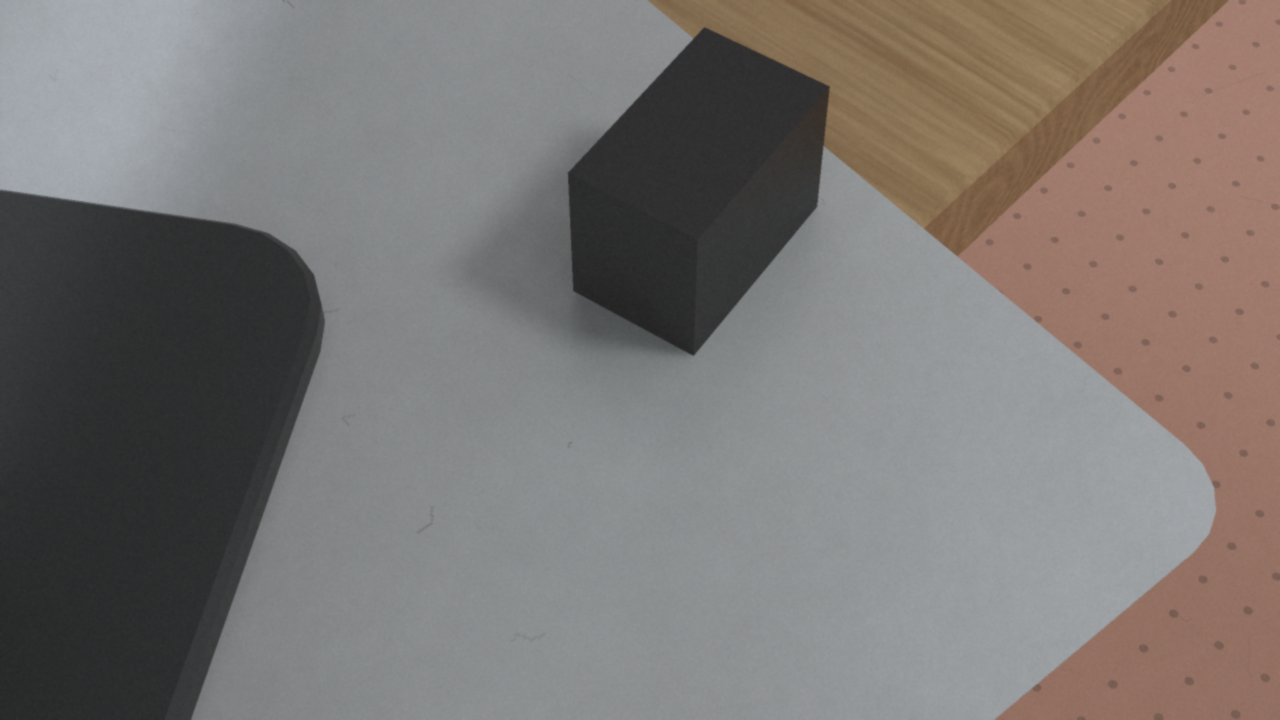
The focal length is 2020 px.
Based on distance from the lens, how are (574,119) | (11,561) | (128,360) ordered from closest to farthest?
(11,561) → (128,360) → (574,119)

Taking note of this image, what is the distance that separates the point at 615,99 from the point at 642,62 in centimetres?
1.3

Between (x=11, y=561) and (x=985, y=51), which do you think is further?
(x=985, y=51)

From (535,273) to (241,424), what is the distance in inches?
2.90

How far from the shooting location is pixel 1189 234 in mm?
1336

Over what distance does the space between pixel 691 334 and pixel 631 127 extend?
44 mm

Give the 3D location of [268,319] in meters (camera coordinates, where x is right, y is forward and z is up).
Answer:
(-0.076, 0.414, 0.008)

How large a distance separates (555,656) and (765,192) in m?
0.10

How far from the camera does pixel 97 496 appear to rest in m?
0.39

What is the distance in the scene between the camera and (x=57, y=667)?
14.43 inches

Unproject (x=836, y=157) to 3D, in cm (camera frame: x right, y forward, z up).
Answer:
(4.4, 45.4, 4.6)

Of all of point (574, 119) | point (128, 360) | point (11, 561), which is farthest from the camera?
point (574, 119)

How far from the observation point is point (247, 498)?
1.275 ft

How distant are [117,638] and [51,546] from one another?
0.082ft

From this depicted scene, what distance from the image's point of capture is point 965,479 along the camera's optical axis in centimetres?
40.2

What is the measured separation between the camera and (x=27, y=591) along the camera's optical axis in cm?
37.6

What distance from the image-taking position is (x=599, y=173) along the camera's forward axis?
1.314 ft

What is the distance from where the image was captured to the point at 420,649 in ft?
1.25

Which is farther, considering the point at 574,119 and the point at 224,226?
the point at 574,119

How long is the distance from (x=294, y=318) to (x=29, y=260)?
5.9 cm

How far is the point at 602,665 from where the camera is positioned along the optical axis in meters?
0.38

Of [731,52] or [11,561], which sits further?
[731,52]

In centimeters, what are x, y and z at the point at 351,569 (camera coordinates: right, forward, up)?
(-5.6, 39.0, -4.1)
